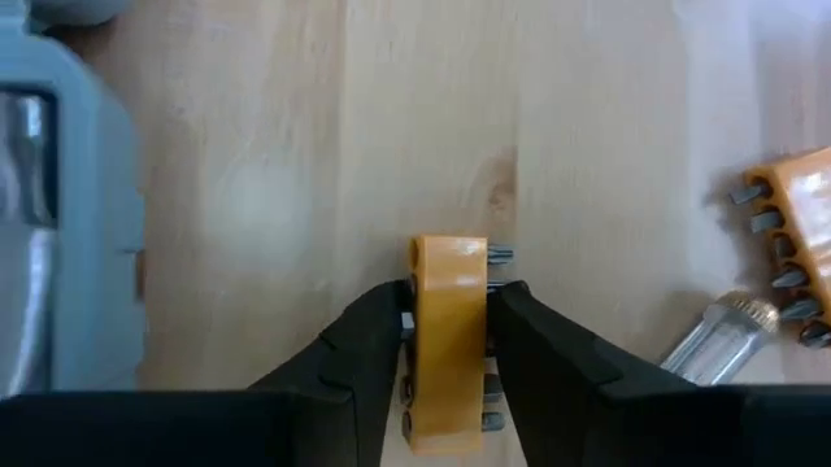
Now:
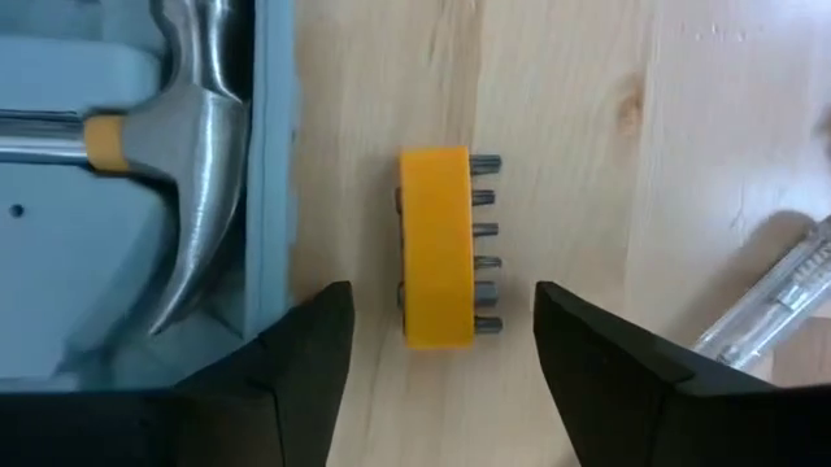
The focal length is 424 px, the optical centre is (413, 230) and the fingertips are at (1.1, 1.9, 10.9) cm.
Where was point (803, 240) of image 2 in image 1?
[701, 321]
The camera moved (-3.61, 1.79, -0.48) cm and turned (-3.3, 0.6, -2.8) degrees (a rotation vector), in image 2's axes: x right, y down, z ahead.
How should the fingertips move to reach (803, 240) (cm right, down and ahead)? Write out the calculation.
In image 1: (701, 321)
Lens distortion: small
With the camera's turn undone = (701, 321) rotated by (3.3, -0.6, 2.8) degrees = (687, 309)
Shift in x = 687 − 803 = -116 px
Pixels from centre = 687 − 413 = 274 px
Depth = (focal length × move right − pixels from centre × move ahead) ÷ shift = (424 × (-3.61) − 274 × (-0.48)) ÷ (-116) = (-1530.64 − (-131.52)) ÷ (-116) = -1399.12 ÷ (-116) = 12.1 cm
Right of the camera ≈ 11.3 cm
Down from the camera ≈ 0.3 cm
Offset = (right, down, depth) − fingertips = (11.3, 0.3, 12.1) − (1.1, 1.9, 10.9) = (10.2, -1.6, 1.2) cm
Would the fingertips close on that exact spot? no
